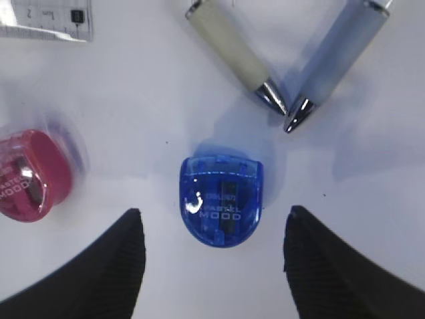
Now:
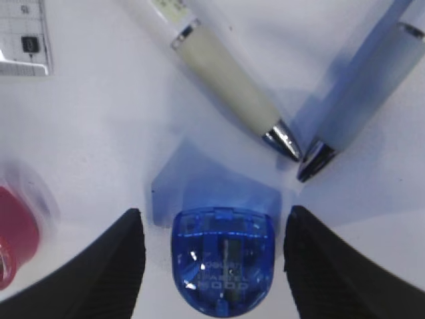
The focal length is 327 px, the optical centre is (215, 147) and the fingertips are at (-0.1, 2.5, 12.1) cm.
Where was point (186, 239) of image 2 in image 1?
[192, 177]
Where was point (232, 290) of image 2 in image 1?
[227, 221]
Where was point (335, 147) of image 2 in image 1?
[314, 102]
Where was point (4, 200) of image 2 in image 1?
[46, 143]
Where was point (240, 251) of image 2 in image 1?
[236, 188]
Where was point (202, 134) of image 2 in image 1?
[208, 93]
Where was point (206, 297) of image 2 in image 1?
[207, 229]
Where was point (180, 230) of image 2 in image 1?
[187, 170]
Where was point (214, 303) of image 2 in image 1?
[213, 234]
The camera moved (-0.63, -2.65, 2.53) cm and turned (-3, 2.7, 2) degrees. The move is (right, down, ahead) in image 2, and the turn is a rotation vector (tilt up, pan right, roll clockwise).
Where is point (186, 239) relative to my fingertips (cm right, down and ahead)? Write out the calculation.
Same point in image 1: (192, 177)
Lens distortion: small
With the camera's turn undone = (192, 177) rotated by (3, -2.7, -2) degrees = (177, 161)
Shift in y = 161 - 239 = -78 px
Pixels from centre = 161 - 147 = 14 px
Depth = (focal length * move down - pixels from centre * move ahead) / shift = (327 * (-2.65) - 14 * 2.53) / (-78) = (-866.55 - 35.42) / (-78) = -901.97 / (-78) = 11.6 cm
Right of the camera = (x - centre x) * depth / focal length = (186 - 215) * 11.6 / 327 = -1.0 cm
Down from the camera = (y - centre y) * depth / focal length = (239 - 147) * 11.6 / 327 = 3.3 cm
Offset = (right, down, depth) - fingertips = (-1.0, 3.3, 11.6) - (-0.1, 2.5, 12.1) = (-0.9, 0.8, -0.5) cm
Between the fingers? yes
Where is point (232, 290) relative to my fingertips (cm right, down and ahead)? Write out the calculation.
Same point in image 1: (227, 221)
Lens distortion: small
With the camera's turn undone = (227, 221) rotated by (3, -2.7, -2) degrees = (214, 203)
Shift in y = 203 - 290 = -87 px
Pixels from centre = 203 - 147 = 56 px
Depth = (focal length * move down - pixels from centre * move ahead) / shift = (327 * (-2.65) - 56 * 2.53) / (-87) = (-866.55 - 141.68) / (-87) = -1008.23 / (-87) = 11.6 cm
Right of the camera = (x - centre x) * depth / focal length = (232 - 215) * 11.6 / 327 = 0.6 cm
Down from the camera = (y - centre y) * depth / focal length = (290 - 147) * 11.6 / 327 = 5.1 cm
Offset = (right, down, depth) - fingertips = (0.6, 5.1, 11.6) - (-0.1, 2.5, 12.1) = (0.7, 2.6, -0.5) cm
Between the fingers? no
